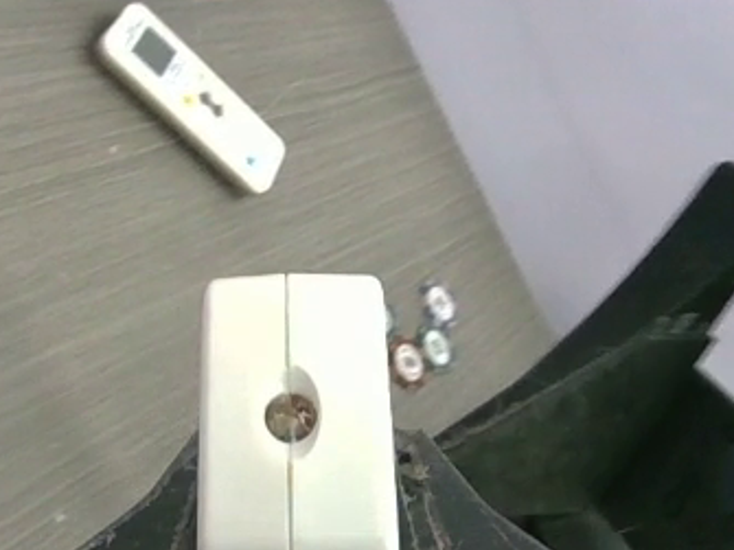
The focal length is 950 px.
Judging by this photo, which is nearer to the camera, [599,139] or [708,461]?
[708,461]

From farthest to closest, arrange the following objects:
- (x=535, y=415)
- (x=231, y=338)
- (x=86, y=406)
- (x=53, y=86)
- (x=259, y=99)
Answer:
(x=259, y=99) → (x=53, y=86) → (x=86, y=406) → (x=535, y=415) → (x=231, y=338)

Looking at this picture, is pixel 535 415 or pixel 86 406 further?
pixel 86 406

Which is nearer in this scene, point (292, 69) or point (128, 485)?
point (128, 485)

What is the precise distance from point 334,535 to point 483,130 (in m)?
0.787

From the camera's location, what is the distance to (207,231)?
0.570 meters

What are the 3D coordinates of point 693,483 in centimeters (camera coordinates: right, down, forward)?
(8.3, 5.3, 24.0)

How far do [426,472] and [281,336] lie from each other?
32 millimetres

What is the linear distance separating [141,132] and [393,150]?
9.91 inches

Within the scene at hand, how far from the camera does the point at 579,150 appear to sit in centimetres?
82.0

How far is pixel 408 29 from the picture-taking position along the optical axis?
867 millimetres

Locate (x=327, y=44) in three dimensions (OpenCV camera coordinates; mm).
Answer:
(-31, -177, 742)

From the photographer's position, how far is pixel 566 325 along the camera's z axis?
0.861 m

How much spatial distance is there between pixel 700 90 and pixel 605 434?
0.584 meters

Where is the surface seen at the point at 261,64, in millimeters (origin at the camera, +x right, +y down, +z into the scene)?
(-74, -147, 672)

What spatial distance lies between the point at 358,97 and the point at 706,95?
10.78 inches

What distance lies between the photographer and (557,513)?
9.95 inches

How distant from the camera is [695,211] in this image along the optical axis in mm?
239

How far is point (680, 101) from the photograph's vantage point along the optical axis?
2.525 ft

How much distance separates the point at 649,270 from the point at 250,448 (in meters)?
0.164

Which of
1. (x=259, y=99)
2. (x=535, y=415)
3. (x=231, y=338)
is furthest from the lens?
(x=259, y=99)

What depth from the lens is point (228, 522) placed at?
96 mm

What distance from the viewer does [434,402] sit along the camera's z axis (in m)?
0.678
